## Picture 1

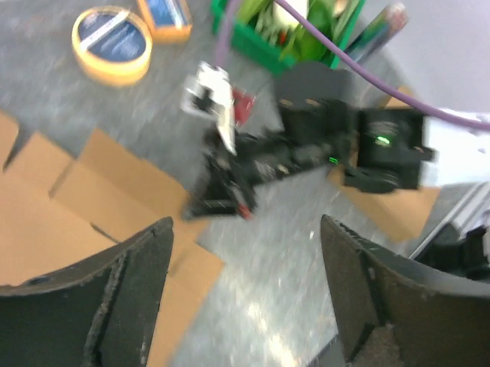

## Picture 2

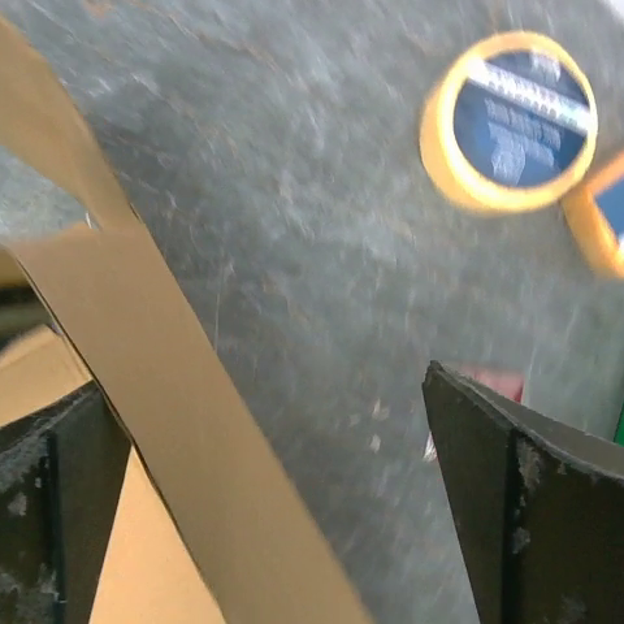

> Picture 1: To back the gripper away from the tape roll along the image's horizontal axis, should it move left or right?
Right.
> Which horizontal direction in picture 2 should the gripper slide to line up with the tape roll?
Right.
